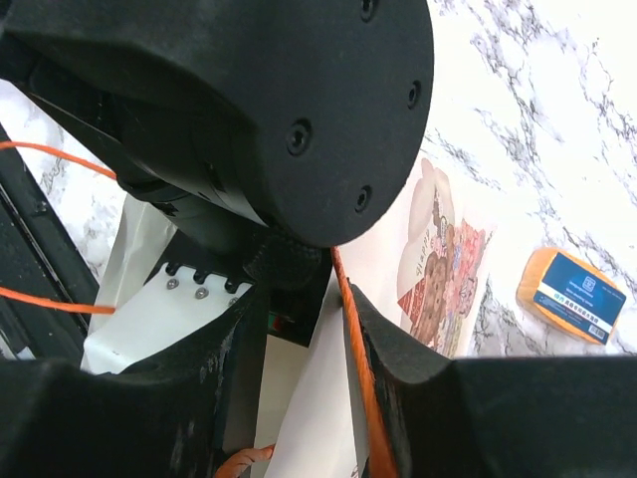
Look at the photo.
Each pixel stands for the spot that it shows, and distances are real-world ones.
The vector from the point at (534,247) to the point at (0,256) has a length of 0.560 metres.
Of the point at (557,194) and the point at (263,303), nearest the camera position is the point at (263,303).
In the depth comparison of the point at (122,402) and the point at (123,180), the closer one is the point at (122,402).
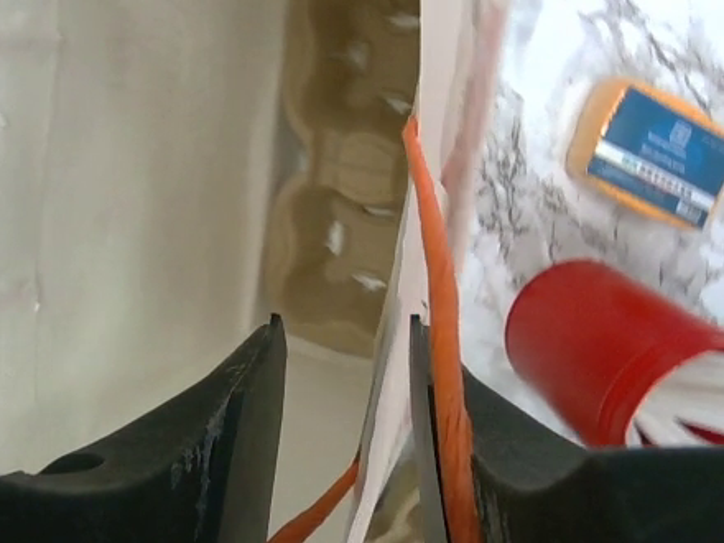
The vector from the point at (306,96) to the point at (657,41) has a length of 0.255 metres.
Of the point at (323,9) and the point at (196,491), nearest the camera position is the point at (196,491).
In the depth comparison of the point at (698,170) and the point at (305,219), the closer one is the point at (305,219).
